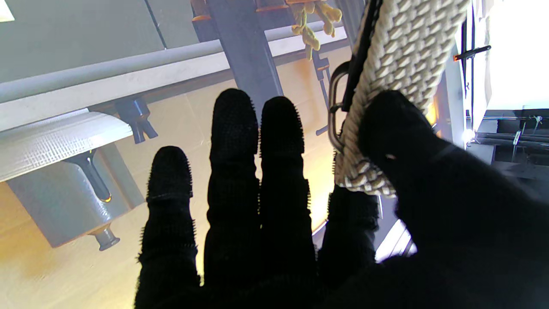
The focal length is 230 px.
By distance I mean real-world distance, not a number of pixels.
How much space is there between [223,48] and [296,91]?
0.160m

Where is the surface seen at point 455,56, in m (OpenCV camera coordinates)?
(0.690, -0.374, 0.884)

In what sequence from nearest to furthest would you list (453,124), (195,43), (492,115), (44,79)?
(44,79), (195,43), (453,124), (492,115)

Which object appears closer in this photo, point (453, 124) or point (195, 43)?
point (195, 43)

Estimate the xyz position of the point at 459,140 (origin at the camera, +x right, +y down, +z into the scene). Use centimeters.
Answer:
(79.1, -5.8, 99.5)

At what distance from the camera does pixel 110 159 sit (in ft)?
0.942

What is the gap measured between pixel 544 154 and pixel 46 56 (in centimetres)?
572.7

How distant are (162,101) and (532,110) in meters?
5.974

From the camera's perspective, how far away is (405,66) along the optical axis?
8.7cm

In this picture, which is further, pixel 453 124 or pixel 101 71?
pixel 453 124

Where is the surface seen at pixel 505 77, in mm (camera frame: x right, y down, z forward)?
(3509, -1174, 3485)

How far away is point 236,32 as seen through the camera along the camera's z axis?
14.78 inches

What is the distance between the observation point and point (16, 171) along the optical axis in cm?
24.0

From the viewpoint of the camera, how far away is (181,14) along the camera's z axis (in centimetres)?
32.9

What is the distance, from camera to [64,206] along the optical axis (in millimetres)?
263

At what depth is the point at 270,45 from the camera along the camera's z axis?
41.4 cm

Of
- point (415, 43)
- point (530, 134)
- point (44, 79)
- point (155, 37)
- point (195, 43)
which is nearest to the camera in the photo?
point (415, 43)

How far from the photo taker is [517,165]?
142.25 inches

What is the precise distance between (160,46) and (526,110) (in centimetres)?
596.9

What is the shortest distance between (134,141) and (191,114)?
0.083 m

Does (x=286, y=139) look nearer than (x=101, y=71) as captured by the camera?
Yes

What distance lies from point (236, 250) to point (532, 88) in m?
5.461

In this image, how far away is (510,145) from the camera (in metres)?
3.837
